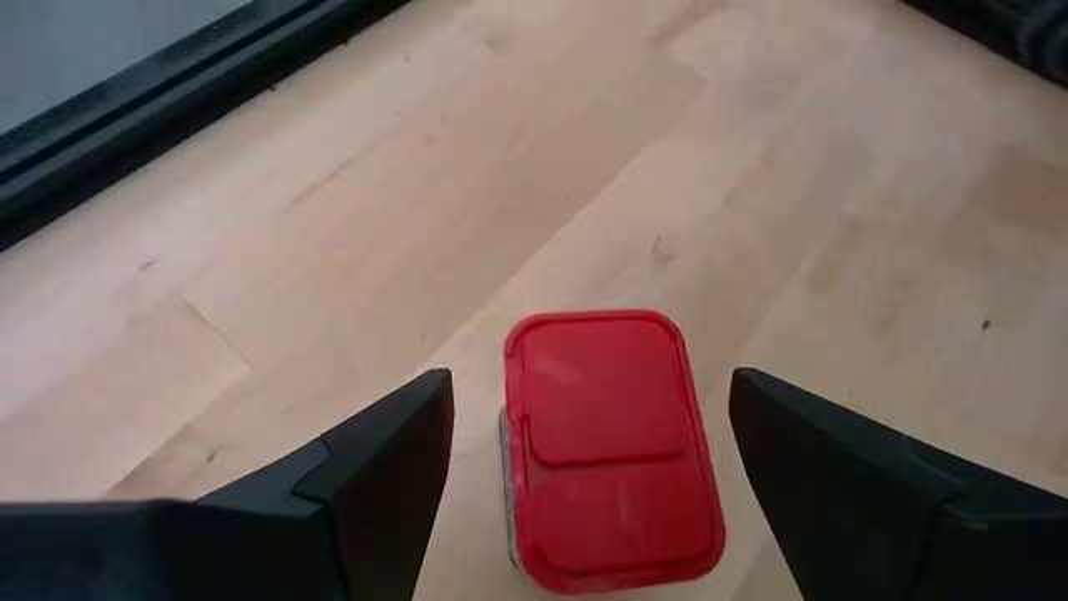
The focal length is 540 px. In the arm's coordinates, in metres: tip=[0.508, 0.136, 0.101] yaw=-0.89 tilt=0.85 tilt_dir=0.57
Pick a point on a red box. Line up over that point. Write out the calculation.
Red box: at (609, 449)
Where the gripper would land: (572, 425)
Offset right in the picture ≈ 0.008 m
Offset up in the picture ≈ -0.006 m
Picture right, in the arm's axes = (cos(yaw), sin(yaw)) = (cos(-0.89), sin(-0.89)) = (0.629, -0.777)
Picture up, in the arm's axes = (-sin(yaw), cos(yaw)) = (0.777, 0.629)
Move = offset right × picture right + offset up × picture up = 0.008 × (0.629, -0.777) + (-0.006) × (0.777, 0.629) = (0.000, -0.010) m
Target = tip + move = (0.508, 0.136) + (0.000, -0.010) = (0.508, 0.126) m
Distance to move = √(0.000² + (-0.010)²) = 0.010 m
Already lined up (within 0.02 m)? 0.010 < 0.02, so yes
